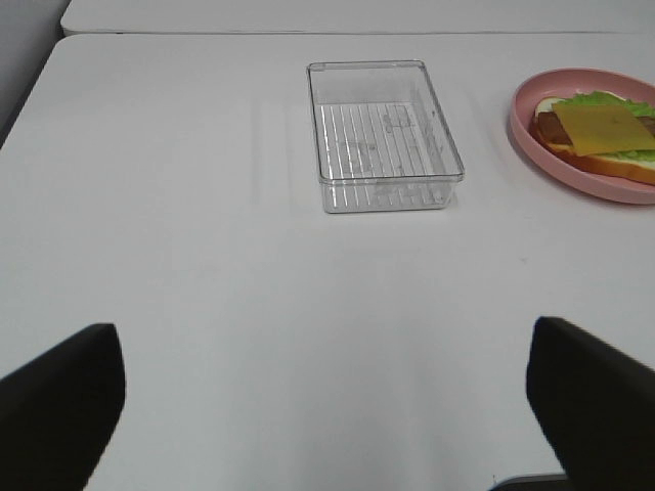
* **far object the spot at column 612, row 187 vs the spot at column 351, row 402:** the spot at column 612, row 187
* **far object the spot at column 38, row 338 vs the spot at column 634, row 28:** the spot at column 634, row 28
* **far object the spot at column 337, row 309 vs the spot at column 525, row 216:** the spot at column 525, row 216
* **sensor-to-spot at column 430, row 260 distance:** 44.8cm
* **direct distance the spot at column 430, row 260–the spot at column 634, row 28:** 54.1cm
